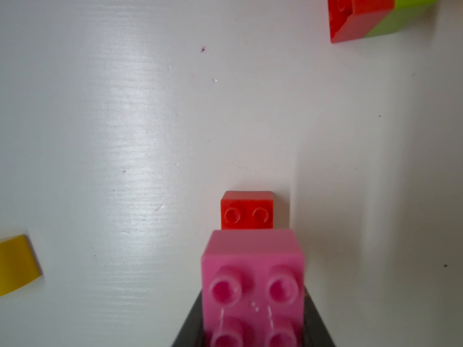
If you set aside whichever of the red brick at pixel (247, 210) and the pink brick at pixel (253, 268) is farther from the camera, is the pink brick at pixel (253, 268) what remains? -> Yes.
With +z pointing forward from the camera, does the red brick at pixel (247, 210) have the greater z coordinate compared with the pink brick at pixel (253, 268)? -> Yes.
